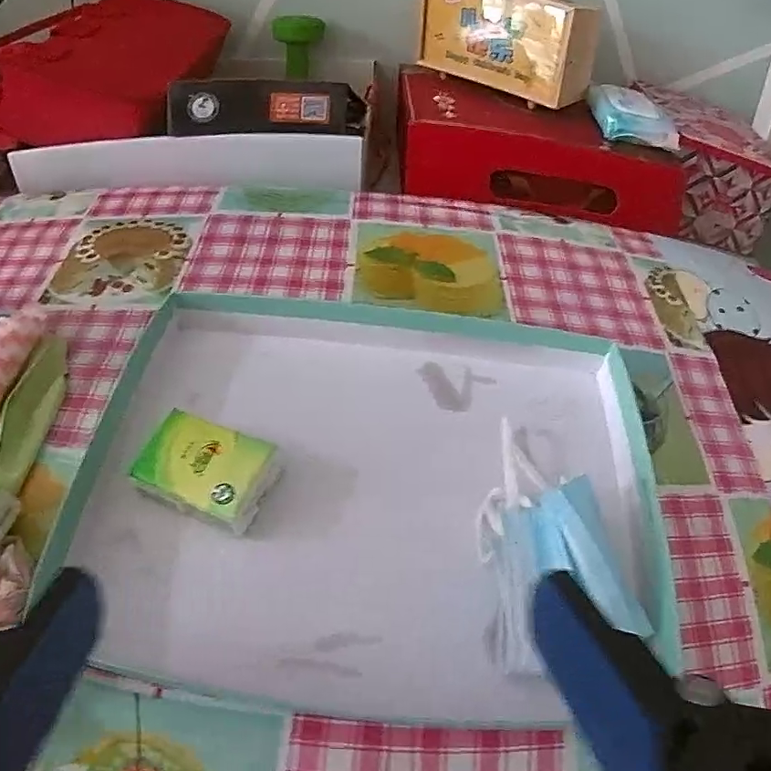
[INFO] nearest to cam (the blue face mask|the small yellow case): The blue face mask.
[INFO] the green tissue pack measured length: 2.6 inches.
[INFO] camera range to the green tissue pack: 10.5 inches.
[INFO] the white tray camera distance: 10.5 inches.
[INFO] Distance (the green tissue pack @ [204, 467], the blue face mask @ [565, 554]): 7.0 inches.
